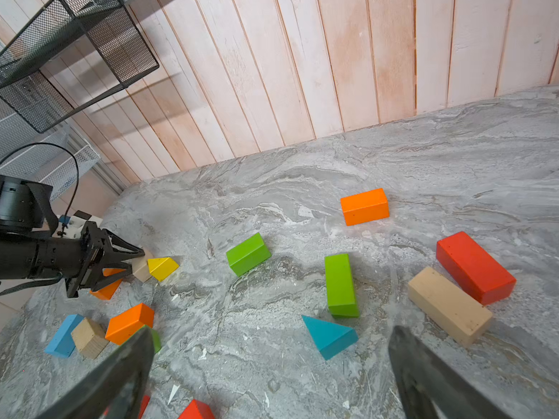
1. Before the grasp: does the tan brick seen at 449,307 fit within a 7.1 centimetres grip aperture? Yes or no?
Yes
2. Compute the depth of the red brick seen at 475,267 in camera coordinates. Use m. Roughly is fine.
0.23 metres
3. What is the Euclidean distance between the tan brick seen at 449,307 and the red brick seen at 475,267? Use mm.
47 millimetres
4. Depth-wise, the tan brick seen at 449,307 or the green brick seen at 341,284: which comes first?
The tan brick
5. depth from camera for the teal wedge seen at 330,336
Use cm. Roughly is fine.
24 centimetres
